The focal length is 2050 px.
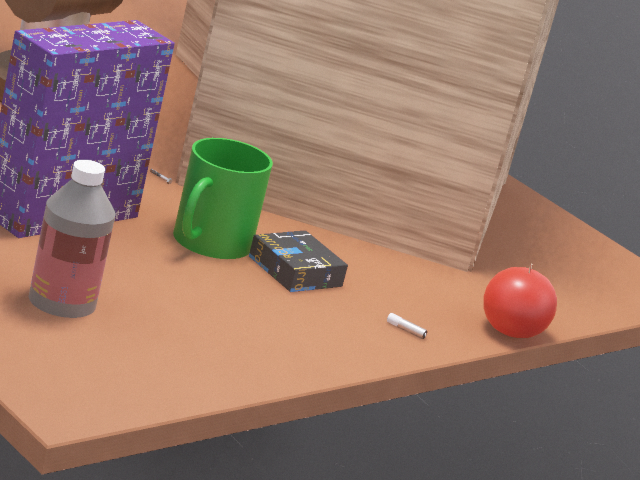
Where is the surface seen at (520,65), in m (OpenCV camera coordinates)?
(0.216, -0.188, 2.203)

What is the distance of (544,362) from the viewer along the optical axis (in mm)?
2194

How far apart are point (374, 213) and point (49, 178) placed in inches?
15.39

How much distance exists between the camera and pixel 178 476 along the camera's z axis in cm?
293.3

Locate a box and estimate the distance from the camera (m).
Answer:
(79,115), 2.100 m

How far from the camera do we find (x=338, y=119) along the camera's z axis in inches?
89.31

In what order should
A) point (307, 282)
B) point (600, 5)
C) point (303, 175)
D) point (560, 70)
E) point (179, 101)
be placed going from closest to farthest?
point (307, 282)
point (303, 175)
point (179, 101)
point (560, 70)
point (600, 5)

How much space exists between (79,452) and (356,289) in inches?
19.28

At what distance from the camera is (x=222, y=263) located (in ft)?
7.146

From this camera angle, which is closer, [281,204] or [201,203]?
[201,203]

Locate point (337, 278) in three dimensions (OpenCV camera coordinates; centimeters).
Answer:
(1.9, 4.1, 218.3)

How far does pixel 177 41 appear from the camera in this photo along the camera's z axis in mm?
2771

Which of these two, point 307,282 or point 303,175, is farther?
point 303,175

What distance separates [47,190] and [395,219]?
1.344ft

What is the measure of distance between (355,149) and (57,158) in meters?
0.354

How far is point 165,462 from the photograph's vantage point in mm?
2959

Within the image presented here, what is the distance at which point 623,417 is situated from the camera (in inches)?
134.69

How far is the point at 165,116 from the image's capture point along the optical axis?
2517 mm

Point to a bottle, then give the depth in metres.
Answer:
(73, 245), 1.955 metres
